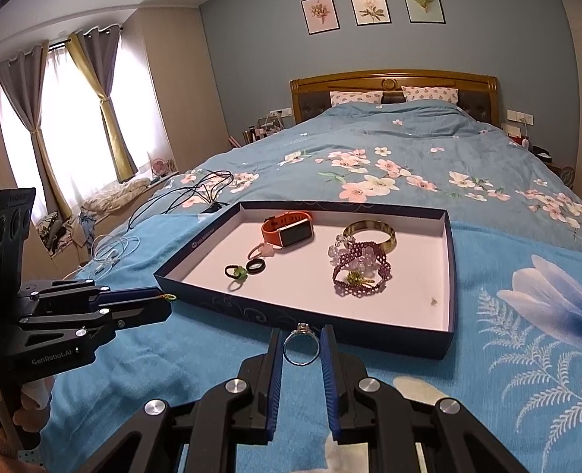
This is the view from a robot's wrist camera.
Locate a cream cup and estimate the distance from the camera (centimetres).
I'd need a view that shows the cream cup, and this one doesn't.
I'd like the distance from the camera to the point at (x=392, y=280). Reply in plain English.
Estimated at 23.8cm.
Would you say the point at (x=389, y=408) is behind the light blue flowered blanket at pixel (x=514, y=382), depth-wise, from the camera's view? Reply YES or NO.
NO
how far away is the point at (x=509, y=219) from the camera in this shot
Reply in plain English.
Approximately 42.7cm.
